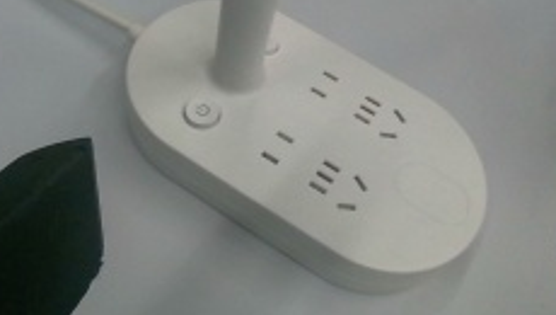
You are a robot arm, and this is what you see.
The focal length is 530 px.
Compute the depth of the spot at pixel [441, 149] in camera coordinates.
24.5 centimetres.
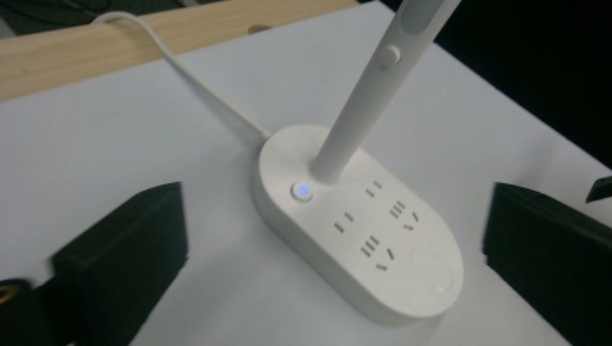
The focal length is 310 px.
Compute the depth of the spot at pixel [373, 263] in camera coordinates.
20.9 centimetres.
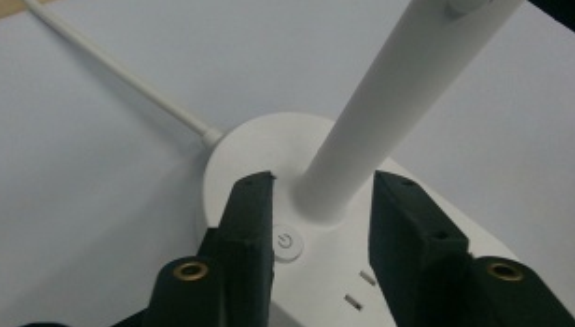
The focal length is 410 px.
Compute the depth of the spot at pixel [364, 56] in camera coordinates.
29.8 centimetres.
